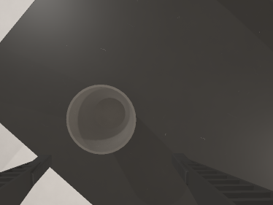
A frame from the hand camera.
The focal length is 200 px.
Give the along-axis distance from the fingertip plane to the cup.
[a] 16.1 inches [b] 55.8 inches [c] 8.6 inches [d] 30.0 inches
c
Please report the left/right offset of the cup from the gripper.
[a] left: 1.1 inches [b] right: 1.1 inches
a
